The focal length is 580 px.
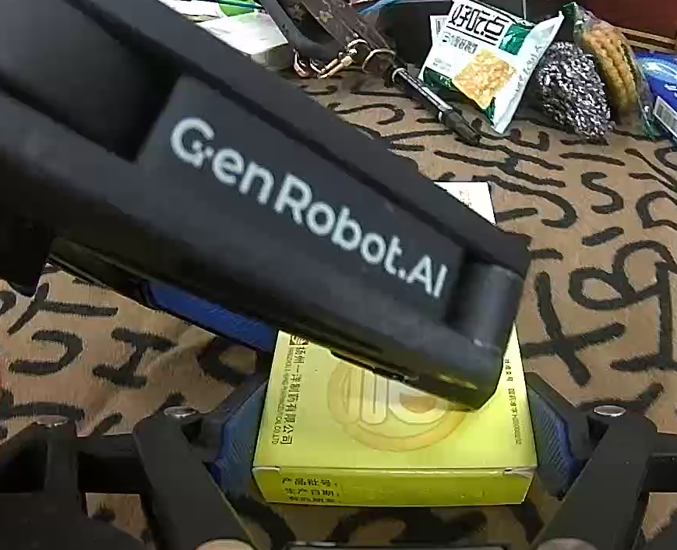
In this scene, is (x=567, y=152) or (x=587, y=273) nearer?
(x=587, y=273)

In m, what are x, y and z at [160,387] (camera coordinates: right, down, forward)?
(-0.055, 0.035, 0.173)

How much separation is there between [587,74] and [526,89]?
1.39 inches

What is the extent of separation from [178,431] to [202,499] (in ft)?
0.065

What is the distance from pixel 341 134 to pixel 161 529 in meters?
0.051

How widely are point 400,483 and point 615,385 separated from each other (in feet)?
0.276

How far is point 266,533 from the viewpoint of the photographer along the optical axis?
0.128 m

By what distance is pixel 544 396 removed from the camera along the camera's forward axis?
0.114 metres

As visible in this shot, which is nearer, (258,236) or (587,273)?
(258,236)

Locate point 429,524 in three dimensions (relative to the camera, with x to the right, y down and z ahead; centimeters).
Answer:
(2.1, 6.0, 12.9)

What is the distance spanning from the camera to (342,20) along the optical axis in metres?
0.315

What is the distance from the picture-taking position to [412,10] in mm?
347

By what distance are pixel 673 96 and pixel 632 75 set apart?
3.1 cm

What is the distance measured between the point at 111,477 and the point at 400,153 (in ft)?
0.727

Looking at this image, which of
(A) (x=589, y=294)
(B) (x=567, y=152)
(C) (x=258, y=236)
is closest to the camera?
(C) (x=258, y=236)

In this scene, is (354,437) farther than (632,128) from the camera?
No

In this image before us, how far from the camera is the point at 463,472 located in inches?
4.32

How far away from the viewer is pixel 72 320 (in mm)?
198

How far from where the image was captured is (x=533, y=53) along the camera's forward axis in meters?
0.273

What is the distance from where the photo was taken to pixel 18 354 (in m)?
0.185

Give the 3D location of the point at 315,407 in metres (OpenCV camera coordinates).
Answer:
(-0.005, 0.028, 0.124)

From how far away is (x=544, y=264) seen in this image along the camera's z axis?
0.204 m

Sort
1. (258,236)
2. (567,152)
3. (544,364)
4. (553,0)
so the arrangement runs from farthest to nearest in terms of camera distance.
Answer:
(553,0) → (567,152) → (544,364) → (258,236)
